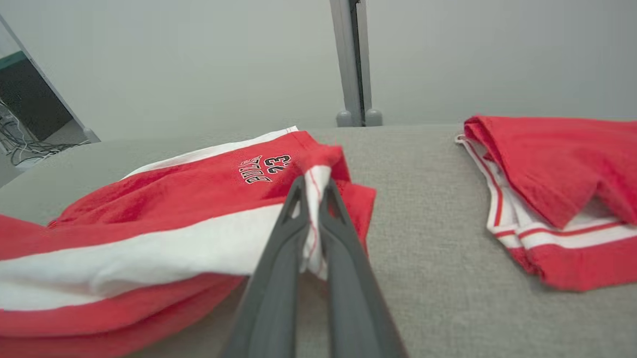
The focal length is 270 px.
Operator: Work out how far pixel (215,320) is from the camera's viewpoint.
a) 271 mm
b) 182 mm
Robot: b
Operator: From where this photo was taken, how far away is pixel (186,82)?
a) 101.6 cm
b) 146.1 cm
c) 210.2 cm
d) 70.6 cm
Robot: d
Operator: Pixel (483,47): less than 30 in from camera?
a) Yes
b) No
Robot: a
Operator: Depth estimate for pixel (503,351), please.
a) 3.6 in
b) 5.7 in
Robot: b
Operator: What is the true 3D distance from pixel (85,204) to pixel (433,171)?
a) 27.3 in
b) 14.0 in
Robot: b
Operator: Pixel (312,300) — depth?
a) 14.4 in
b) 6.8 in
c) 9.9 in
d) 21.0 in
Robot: b
